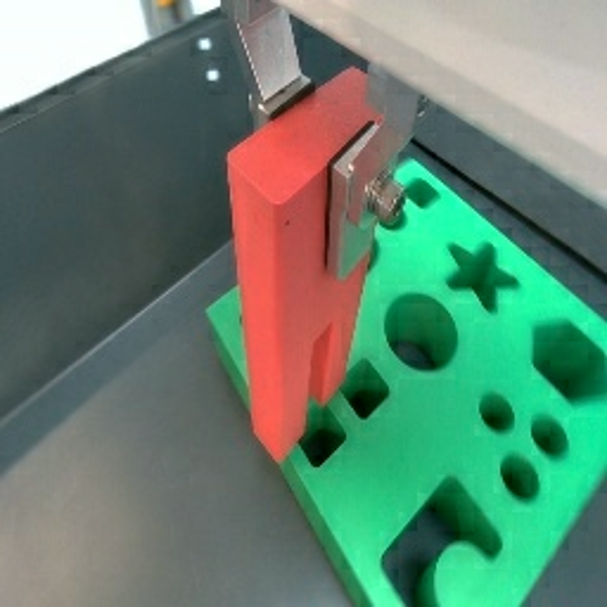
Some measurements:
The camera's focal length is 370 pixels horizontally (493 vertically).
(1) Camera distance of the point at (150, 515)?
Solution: 10.2 inches.
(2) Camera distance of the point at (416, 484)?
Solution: 8.6 inches.
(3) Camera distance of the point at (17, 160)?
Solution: 9.7 inches.
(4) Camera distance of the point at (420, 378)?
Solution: 9.8 inches.
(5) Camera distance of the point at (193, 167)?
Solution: 13.1 inches.
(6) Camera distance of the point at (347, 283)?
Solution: 6.5 inches.
